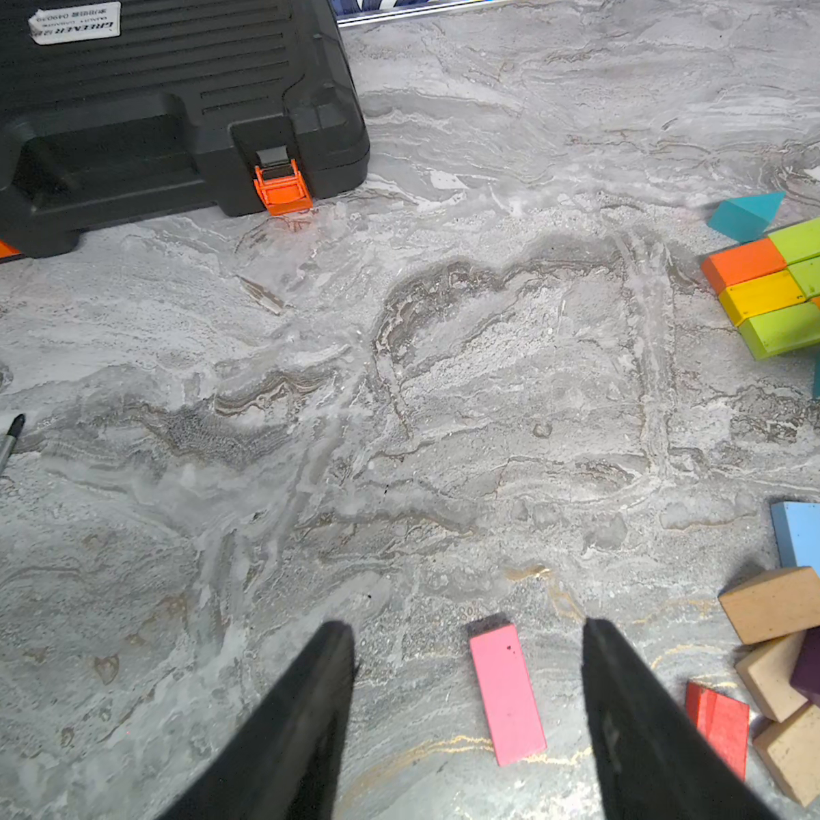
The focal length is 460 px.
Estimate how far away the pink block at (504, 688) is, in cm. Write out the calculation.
True size: about 3.0 cm
Edge pixels: (481, 695), (531, 682)
Size in the image = sqrt((531 - 481)^2 + (695 - 682)^2) = 52 px
Depth = focal length * true size / size in the image = 460 * 3.0 / 52 = 26.5 cm
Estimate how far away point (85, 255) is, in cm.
37.5
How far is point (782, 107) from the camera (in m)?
0.470
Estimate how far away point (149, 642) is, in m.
0.276
